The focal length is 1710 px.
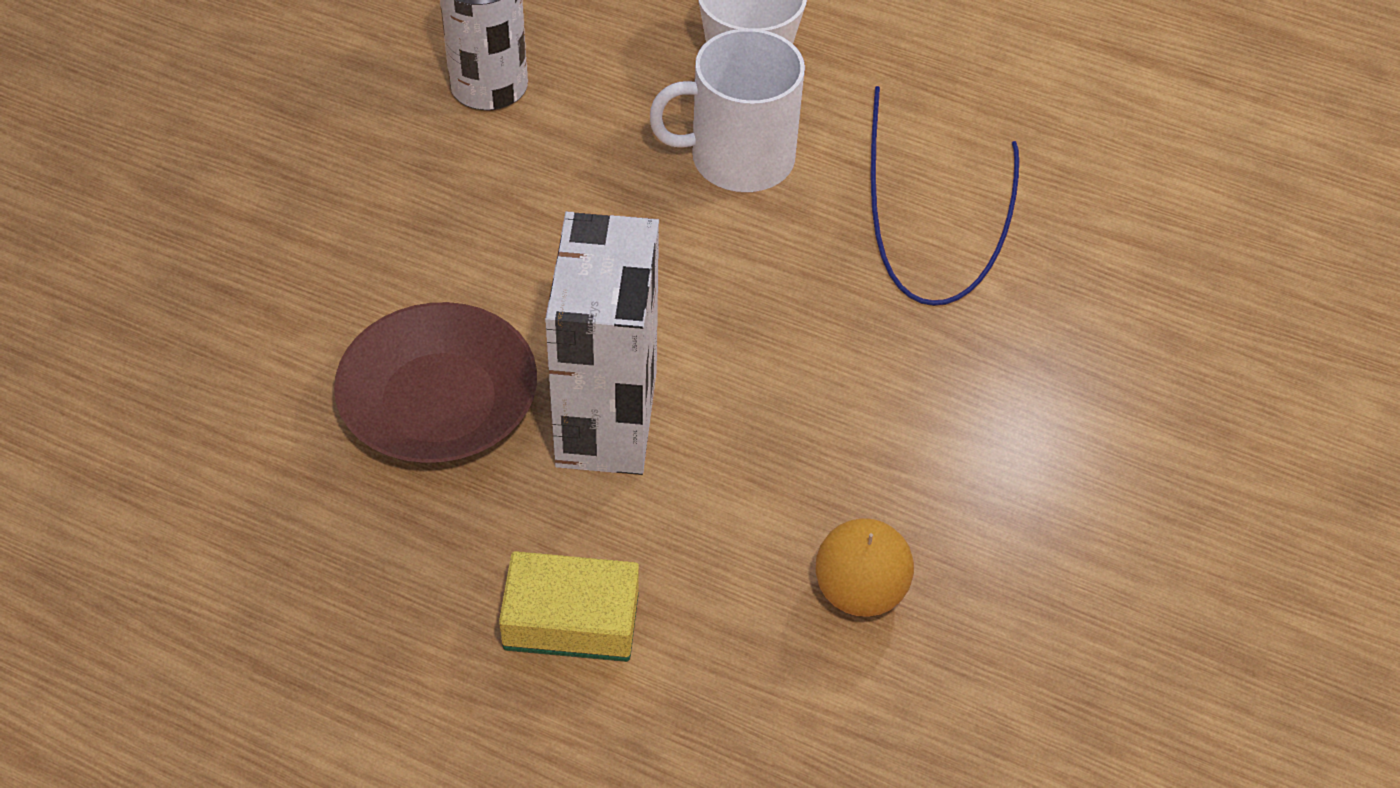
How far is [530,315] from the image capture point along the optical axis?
4.295 ft

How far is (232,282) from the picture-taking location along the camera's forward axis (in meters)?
1.32

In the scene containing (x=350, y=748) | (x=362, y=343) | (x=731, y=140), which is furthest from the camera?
(x=731, y=140)

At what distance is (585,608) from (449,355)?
261mm

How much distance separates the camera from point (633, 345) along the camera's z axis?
110.5cm

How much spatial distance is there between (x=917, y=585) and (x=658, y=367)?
259 mm

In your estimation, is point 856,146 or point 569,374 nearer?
point 569,374

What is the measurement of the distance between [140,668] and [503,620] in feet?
0.80

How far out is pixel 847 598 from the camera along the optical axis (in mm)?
1124

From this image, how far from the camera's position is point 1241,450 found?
4.109 ft

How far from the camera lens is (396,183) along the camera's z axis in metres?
1.39

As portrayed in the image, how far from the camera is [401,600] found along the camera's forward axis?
1157mm

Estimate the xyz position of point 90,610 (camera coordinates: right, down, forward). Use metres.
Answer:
(-0.408, 0.145, 1.145)

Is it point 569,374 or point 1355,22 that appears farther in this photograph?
point 1355,22

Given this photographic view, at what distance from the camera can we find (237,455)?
1224mm

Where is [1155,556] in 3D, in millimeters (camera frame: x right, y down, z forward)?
(318, 114, 1196)

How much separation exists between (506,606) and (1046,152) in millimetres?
624
